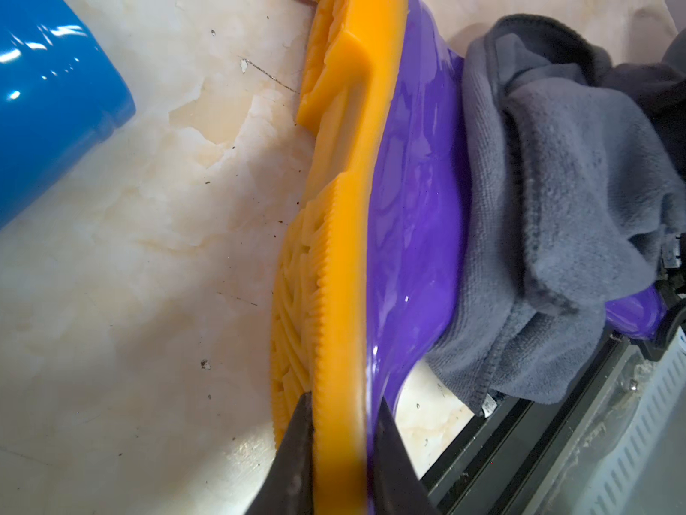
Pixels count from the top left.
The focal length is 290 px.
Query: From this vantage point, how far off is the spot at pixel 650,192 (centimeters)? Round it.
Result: 14 centimeters.
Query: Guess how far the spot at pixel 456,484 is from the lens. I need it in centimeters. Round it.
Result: 17 centimeters.
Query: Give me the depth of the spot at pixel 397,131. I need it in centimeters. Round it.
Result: 12 centimeters.
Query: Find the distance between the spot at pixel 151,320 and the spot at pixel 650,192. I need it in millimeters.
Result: 240 millimeters.
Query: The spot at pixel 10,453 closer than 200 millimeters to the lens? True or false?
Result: True.
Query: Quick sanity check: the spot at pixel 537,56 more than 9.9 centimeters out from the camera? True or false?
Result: True.
